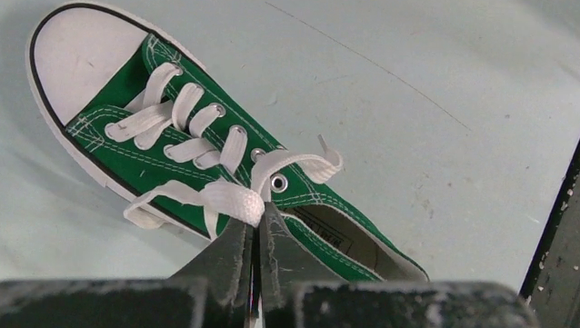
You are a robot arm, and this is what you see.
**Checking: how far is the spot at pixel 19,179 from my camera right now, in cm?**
22.7 cm.

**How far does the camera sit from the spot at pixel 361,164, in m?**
0.291 m.

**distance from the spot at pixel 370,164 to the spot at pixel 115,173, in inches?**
6.9 in.

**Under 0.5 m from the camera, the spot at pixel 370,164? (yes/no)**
Yes.

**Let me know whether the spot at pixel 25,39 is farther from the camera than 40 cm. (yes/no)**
No.

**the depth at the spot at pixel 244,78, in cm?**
27.1 cm.

